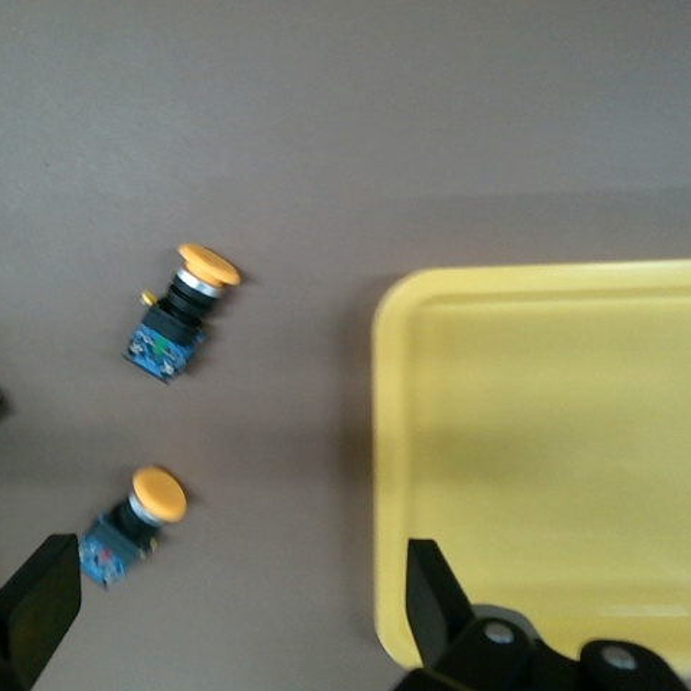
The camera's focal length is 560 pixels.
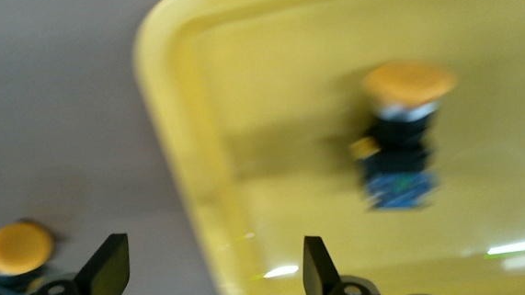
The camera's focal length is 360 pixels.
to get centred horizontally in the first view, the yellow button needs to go right.
